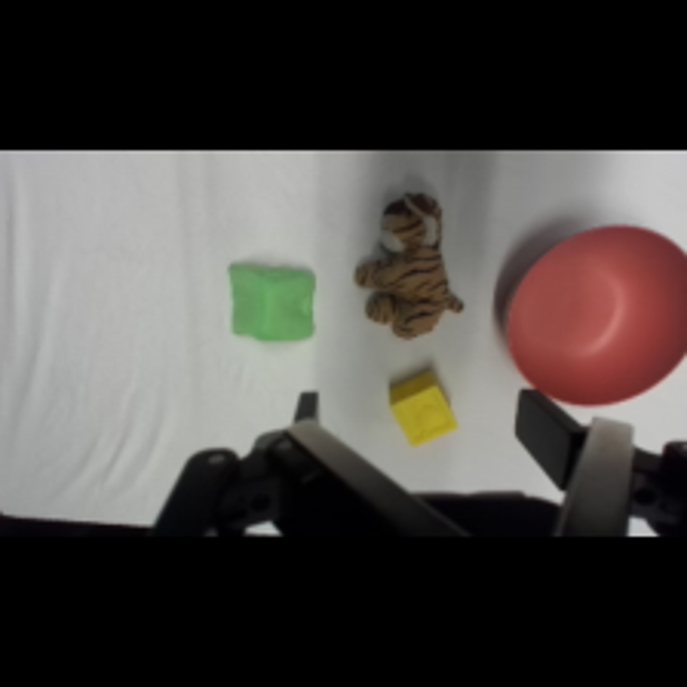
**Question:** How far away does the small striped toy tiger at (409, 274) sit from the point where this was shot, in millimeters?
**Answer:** Depth: 351 mm.

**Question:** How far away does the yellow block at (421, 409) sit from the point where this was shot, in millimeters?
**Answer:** Depth: 396 mm.

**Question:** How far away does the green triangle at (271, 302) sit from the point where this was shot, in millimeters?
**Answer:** Depth: 384 mm.

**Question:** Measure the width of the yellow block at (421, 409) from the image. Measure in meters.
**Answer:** Looks like 0.055 m.

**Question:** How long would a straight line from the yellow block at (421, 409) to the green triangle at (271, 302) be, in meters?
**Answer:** Straight line: 0.195 m.

